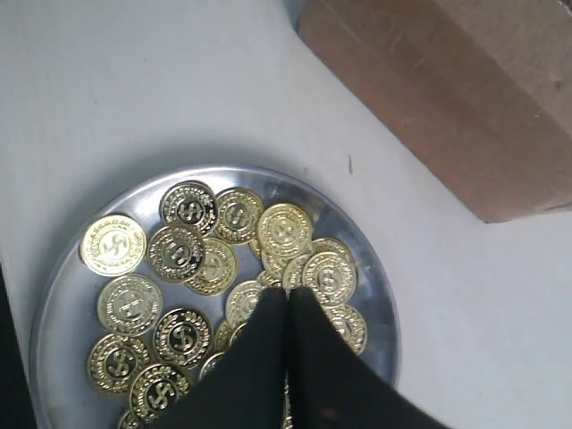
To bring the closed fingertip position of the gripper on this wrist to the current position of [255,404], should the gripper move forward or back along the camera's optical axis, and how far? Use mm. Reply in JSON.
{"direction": "back", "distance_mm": 54}

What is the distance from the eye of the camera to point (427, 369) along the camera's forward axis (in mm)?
278

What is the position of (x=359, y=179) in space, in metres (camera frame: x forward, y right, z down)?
(0.296, 0.051, -0.012)

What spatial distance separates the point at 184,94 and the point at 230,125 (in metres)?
0.035

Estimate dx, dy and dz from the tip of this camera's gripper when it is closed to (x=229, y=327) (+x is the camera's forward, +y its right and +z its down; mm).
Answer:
(135, -33, 42)

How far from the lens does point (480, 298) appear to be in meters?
0.297

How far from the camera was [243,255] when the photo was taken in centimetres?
26.6

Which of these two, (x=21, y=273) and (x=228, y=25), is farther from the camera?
(x=228, y=25)

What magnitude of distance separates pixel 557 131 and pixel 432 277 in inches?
4.72

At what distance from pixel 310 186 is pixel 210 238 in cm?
6.9

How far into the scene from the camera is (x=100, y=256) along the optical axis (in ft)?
0.794

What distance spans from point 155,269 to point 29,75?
13.6 cm

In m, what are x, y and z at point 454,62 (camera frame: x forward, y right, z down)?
(0.225, 0.086, -0.068)

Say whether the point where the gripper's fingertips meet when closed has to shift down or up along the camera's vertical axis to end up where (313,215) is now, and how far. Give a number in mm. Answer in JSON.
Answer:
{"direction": "up", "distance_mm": 22}

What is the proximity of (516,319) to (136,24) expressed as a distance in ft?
1.037

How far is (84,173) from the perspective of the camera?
0.845 ft

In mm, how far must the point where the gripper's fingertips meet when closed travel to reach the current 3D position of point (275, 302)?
17

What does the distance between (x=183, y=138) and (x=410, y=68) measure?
141mm

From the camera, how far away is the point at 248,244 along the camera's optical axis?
267 mm

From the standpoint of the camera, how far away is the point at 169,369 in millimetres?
243

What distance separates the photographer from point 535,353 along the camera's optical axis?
0.297 m

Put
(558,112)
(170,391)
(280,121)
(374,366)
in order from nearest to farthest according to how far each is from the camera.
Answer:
(558,112), (170,391), (374,366), (280,121)

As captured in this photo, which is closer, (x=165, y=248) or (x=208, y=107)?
(x=165, y=248)

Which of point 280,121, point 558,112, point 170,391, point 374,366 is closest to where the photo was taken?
point 558,112

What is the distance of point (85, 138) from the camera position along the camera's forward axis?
262mm

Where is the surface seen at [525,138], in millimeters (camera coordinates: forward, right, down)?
(229, 124, -30)

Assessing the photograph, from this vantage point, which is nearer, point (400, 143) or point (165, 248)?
point (165, 248)
